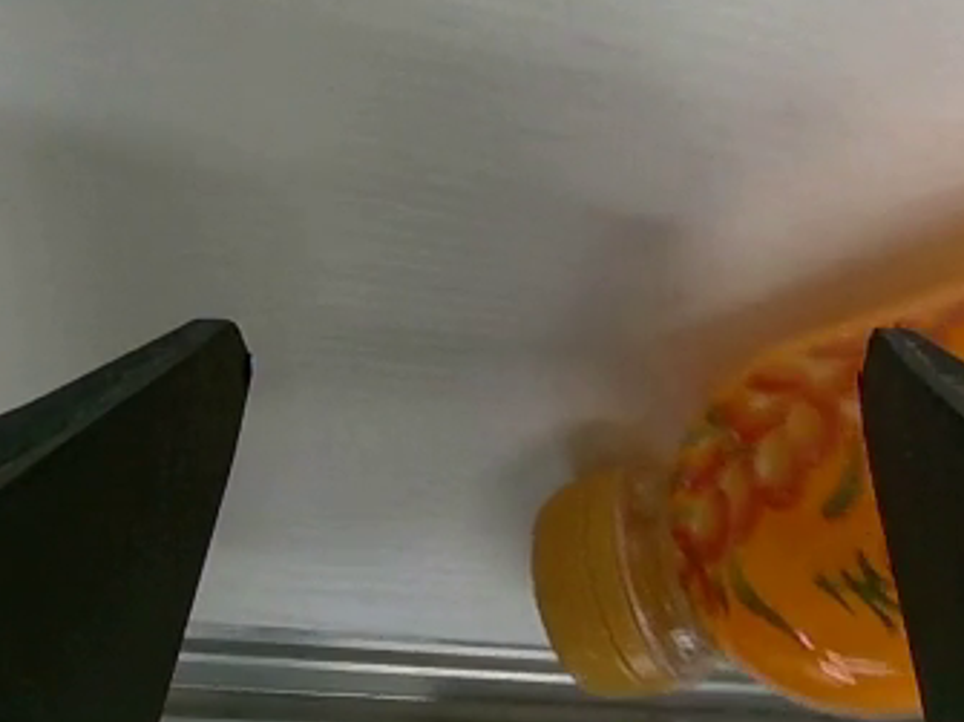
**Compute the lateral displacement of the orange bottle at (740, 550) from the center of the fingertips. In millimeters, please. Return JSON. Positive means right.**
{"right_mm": 29}

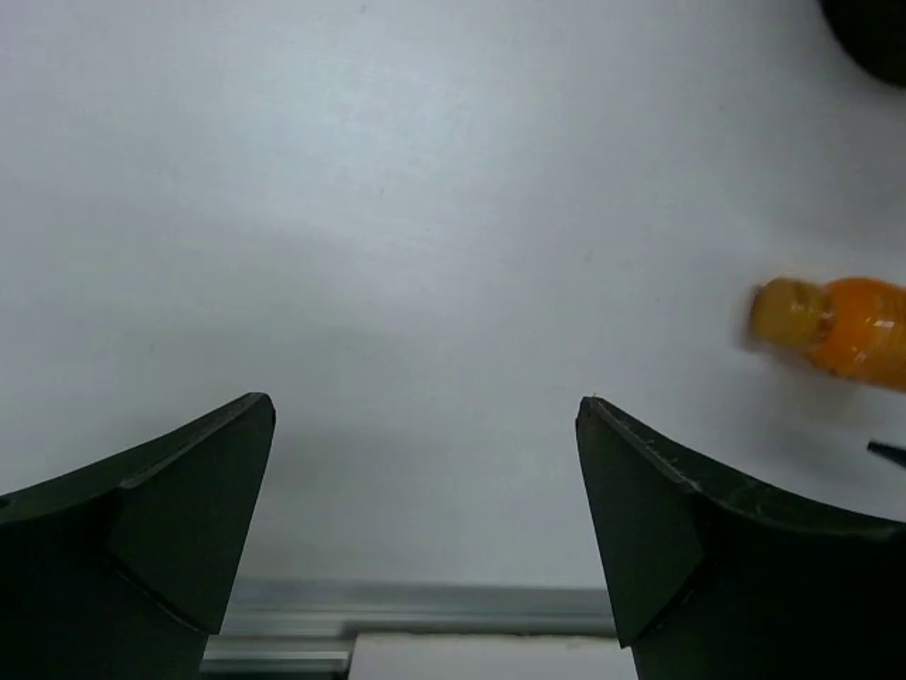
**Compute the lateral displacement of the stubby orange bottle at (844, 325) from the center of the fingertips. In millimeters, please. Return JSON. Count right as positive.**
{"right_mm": 232}

